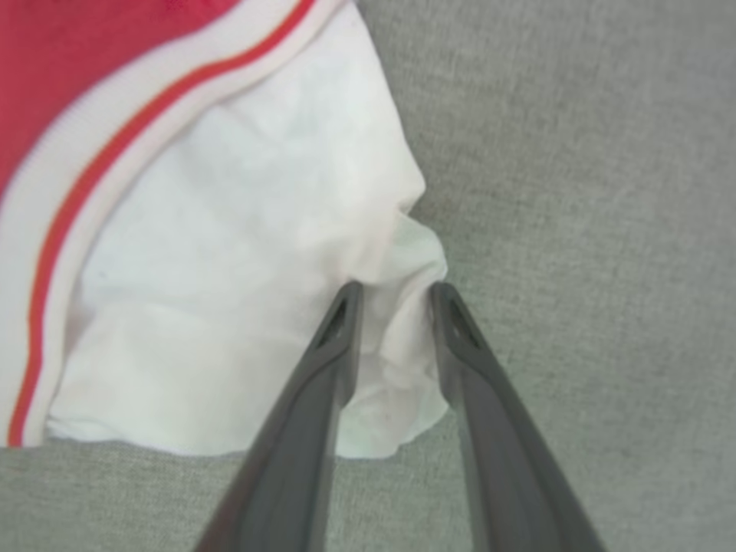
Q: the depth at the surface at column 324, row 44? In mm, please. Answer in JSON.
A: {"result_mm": 93}
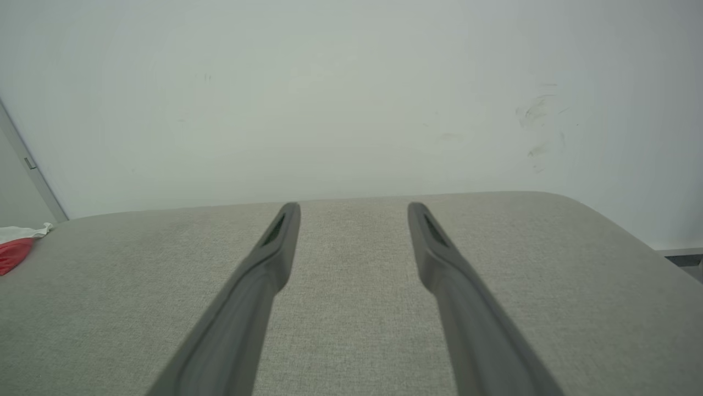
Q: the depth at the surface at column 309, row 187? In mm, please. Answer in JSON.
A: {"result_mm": 707}
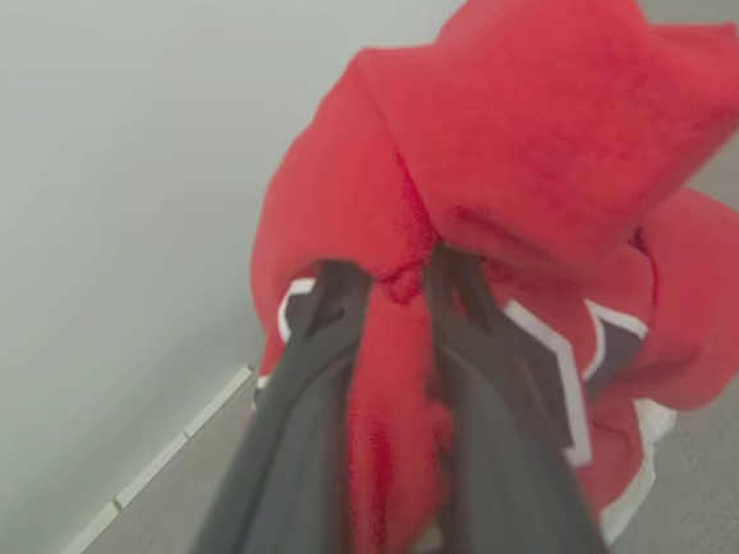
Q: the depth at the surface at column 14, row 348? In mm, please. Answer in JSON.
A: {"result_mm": 502}
